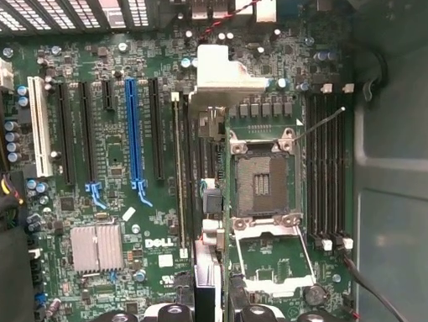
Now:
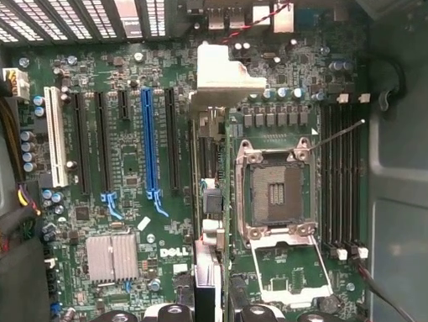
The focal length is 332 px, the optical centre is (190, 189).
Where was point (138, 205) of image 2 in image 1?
[122, 195]
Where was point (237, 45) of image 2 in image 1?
[221, 35]
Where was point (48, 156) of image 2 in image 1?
[32, 147]
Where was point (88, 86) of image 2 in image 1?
[72, 76]
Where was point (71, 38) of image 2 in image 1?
[55, 28]
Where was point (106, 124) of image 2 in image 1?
[90, 114]
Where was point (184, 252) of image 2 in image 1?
[169, 243]
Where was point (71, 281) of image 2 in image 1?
[56, 271]
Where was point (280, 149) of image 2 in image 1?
[265, 139]
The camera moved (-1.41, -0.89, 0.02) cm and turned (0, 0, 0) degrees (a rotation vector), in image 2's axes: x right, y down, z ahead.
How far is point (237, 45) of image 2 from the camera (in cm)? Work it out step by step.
In image 1: (221, 35)
Lens distortion: small
Without the rotation = (221, 35) rotated by (0, 0, 0) degrees = (221, 35)
Disparity in x = 221 - 237 = -16 px
Pixels from centre = 221 - 190 = 31 px
Depth = (focal length × move right - pixels from centre × move ahead) / disparity = (332 × (-1.41) - 31 × 0.02) / (-16) = (-468.12 - 0.62) / (-16) = -468.74 / (-16) = 29.3 cm
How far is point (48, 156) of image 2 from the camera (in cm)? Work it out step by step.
In image 1: (32, 147)
Lens distortion: small
Without the rotation = (32, 147) rotated by (0, 0, 0) degrees = (32, 147)
Disparity in x = 32 - 48 = -16 px
Pixels from centre = 32 - 190 = -158 px
Depth = (focal length × move right - pixels from centre × move ahead) / disparity = (332 × (-1.41) - (-158) × 0.02) / (-16) = (-468.12 - (-3.16)) / (-16) = -464.96 / (-16) = 29.1 cm
